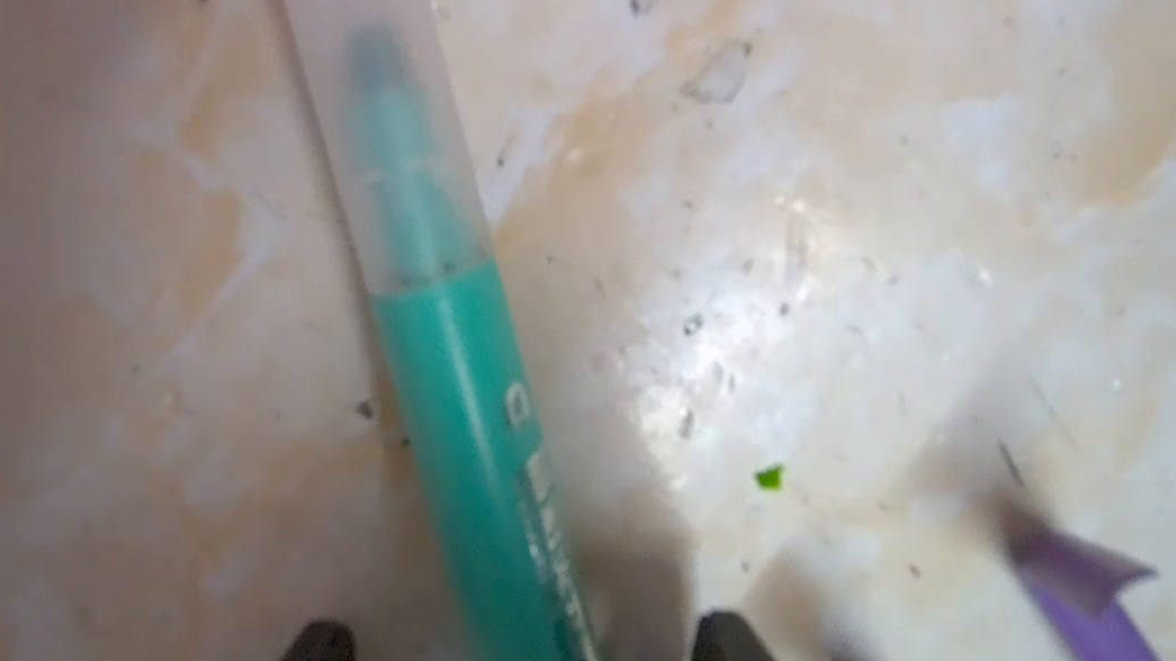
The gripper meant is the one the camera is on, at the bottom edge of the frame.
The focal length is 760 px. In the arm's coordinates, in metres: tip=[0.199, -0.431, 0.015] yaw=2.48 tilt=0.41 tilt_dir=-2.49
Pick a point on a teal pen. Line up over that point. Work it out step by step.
Teal pen: at (481, 452)
Spot straight below the gripper: (519, 659)
Gap right in the image ≈ -0.004 m
Gap up in the image ≈ 0.028 m
Image right, in the arm's axes = (cos(yaw), sin(yaw)) = (cos(2.48), sin(2.48)) = (-0.789, 0.614)
Image up, in the arm's axes = (-sin(yaw), cos(yaw)) = (-0.614, -0.789)
Move = gap right × image right + gap up × image up = -0.004 × (-0.789, 0.614) + 0.028 × (-0.614, -0.789) = (-0.014, -0.025) m
Goal = tip + move = (0.199, -0.431) + (-0.014, -0.025) = (0.185, -0.456) m
Length of the move = √((-0.014)² + (-0.025)²) = 0.029 m
Lined up already (within 0.02 m)? 0.029 ≥ 0.02, so no
